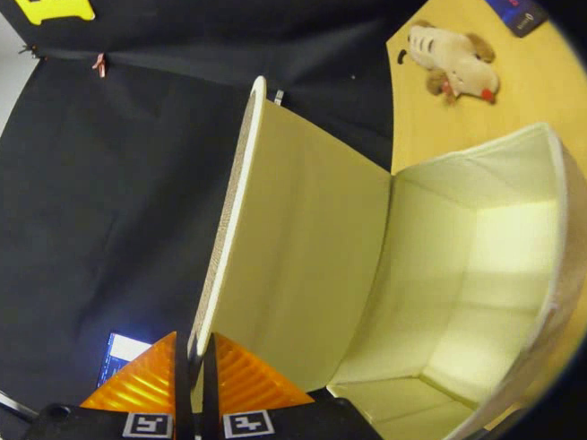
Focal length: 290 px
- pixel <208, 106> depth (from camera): 992 mm
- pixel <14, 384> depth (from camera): 678 mm
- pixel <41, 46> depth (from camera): 803 mm
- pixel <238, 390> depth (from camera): 89 mm
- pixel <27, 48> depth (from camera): 789 mm
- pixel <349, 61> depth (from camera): 886 mm
